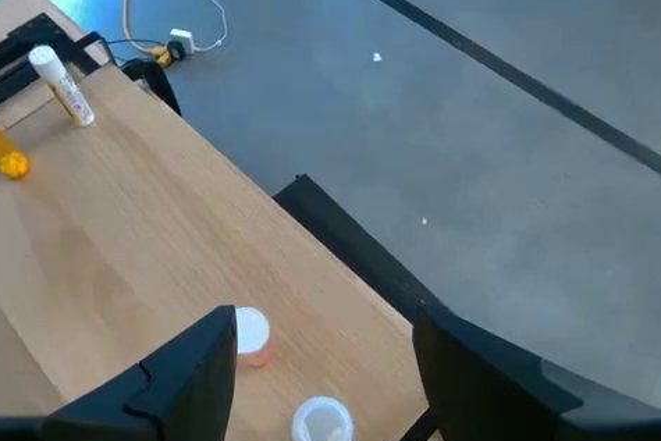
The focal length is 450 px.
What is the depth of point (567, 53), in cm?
171.8
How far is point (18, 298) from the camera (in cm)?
32.6
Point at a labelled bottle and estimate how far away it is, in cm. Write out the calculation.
Pixel: (48, 64)
Edges: (36, 47), (87, 125)
Size in the image = √((87 − 36)² + (125 − 47)²) = 93 px
Physical size ≈ 6.9 cm
Distance from the camera = focal length × physical size ÷ size in the image = 450 × 6.9 ÷ 93 = 33.4 cm
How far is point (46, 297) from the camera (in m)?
0.33
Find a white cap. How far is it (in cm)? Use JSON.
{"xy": [323, 427], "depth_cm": 24.9}
